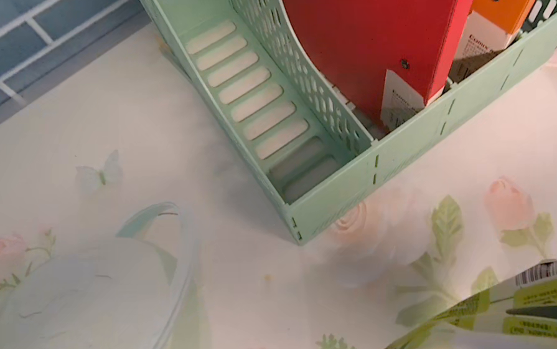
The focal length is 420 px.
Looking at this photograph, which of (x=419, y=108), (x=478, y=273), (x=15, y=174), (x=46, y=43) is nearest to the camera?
(x=419, y=108)

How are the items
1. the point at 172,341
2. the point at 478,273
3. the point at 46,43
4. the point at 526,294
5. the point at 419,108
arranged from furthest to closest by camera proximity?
the point at 46,43 → the point at 172,341 → the point at 478,273 → the point at 419,108 → the point at 526,294

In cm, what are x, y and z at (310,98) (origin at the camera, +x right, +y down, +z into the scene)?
(3.5, -6.8, 40.9)

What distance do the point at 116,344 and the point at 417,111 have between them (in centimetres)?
31.1

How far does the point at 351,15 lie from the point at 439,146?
15.5cm

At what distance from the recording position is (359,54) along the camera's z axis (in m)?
0.355

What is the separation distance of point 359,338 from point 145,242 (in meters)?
0.210

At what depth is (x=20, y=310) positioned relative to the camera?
415 mm

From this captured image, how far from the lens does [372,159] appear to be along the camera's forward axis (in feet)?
1.072

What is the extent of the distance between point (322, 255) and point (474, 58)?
221 mm

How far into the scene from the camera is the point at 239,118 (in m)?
0.445

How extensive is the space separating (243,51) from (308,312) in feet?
0.875

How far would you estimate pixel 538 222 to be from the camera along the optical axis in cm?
35.2

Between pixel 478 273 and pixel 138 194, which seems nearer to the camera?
pixel 478 273

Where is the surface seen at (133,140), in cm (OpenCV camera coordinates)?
(-13.9, -3.2, 46.0)

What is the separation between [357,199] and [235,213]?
11.6cm

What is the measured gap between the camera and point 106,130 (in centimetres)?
46.9

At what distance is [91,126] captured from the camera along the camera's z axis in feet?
1.552

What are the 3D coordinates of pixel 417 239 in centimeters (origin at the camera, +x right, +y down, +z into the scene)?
(12.9, 5.7, 36.8)

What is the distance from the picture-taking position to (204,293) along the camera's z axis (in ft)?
1.281

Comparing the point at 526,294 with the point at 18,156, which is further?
the point at 18,156

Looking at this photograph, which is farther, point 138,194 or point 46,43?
point 46,43

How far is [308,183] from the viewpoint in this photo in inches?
15.94
